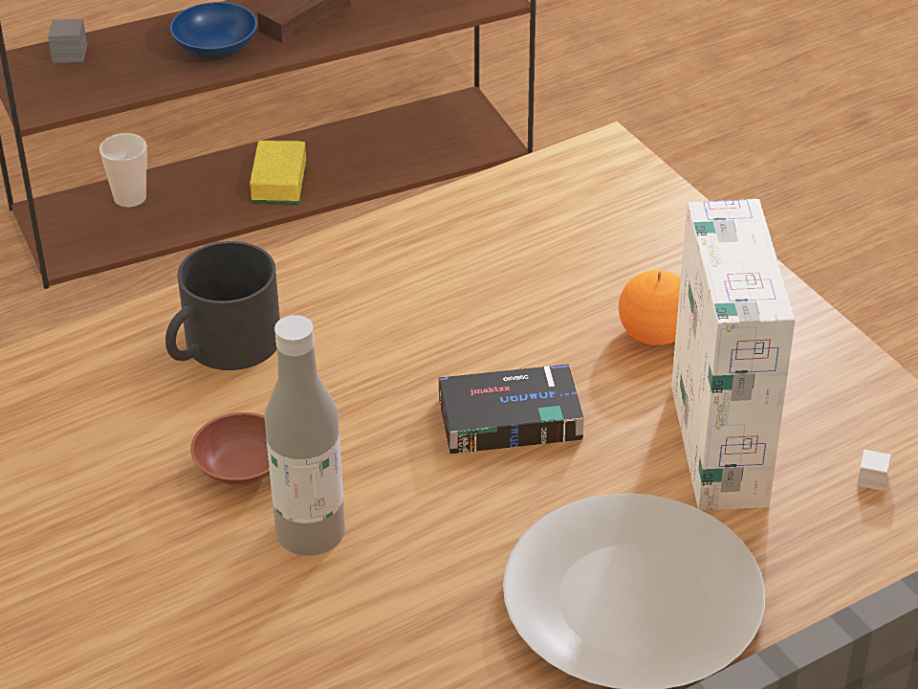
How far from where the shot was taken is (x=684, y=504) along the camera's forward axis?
1711 mm

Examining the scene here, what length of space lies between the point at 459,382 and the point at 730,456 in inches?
10.62

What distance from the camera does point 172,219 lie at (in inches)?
118.77

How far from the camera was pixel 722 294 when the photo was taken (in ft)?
5.303

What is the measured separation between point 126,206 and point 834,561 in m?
1.634

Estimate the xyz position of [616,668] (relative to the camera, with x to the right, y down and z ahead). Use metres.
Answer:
(0.125, 0.258, 1.587)

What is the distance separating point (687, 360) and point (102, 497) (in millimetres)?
528

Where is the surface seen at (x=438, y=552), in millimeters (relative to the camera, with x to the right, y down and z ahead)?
(-18, 177, 1697)

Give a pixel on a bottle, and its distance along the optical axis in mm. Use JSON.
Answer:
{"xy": [303, 447], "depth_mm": 1611}

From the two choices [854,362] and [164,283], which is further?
[164,283]

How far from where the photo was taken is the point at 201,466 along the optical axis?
5.715 feet

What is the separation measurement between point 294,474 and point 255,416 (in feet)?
0.559

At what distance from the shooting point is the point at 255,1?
2.980m

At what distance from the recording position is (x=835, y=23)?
3438 mm

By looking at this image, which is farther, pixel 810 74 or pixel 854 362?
pixel 810 74

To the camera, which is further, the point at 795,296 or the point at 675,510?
the point at 795,296

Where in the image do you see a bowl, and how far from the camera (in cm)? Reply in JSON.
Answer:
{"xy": [232, 448], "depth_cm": 178.9}

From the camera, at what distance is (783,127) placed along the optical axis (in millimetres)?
3205

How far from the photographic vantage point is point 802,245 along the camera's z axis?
2976mm
